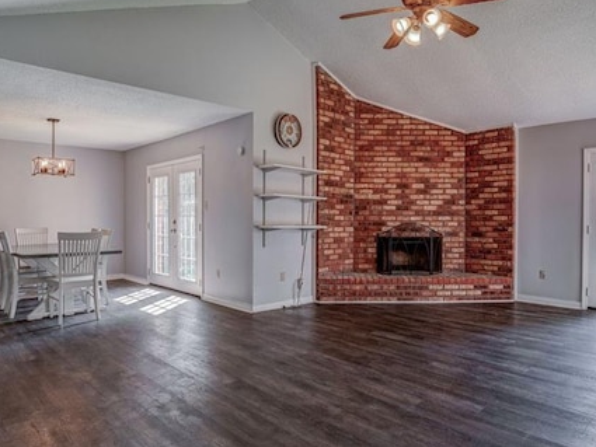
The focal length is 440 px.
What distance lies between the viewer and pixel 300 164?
5.61 metres

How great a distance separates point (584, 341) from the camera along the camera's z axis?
150 inches

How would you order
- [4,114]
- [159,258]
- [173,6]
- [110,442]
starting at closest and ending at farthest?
[110,442] < [173,6] < [4,114] < [159,258]

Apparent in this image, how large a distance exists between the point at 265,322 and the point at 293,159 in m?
2.07

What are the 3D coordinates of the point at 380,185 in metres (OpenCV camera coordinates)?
(1.18, -0.53, 6.22)

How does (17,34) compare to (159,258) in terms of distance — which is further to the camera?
(159,258)

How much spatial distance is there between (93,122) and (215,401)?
4421 mm

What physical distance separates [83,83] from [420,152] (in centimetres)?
418

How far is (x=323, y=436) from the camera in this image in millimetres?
2239

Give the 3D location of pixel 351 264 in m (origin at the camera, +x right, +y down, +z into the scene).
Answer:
(0.76, 0.57, 6.16)

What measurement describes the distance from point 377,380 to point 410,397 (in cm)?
33

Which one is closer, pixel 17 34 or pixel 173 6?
pixel 17 34

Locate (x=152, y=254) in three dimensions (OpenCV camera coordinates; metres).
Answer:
(-2.36, 0.51, 7.38)

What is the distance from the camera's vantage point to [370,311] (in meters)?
5.16

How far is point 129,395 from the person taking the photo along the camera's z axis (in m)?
2.82

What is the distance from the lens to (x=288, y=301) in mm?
5512

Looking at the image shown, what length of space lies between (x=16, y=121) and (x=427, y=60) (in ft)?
16.5

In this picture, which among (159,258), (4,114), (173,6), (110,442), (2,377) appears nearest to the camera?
(110,442)

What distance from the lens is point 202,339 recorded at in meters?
4.06

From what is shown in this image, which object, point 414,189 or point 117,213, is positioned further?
point 117,213

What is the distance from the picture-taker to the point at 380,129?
245 inches

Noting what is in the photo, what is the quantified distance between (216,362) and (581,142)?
4931 millimetres

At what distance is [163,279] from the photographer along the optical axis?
7.11m
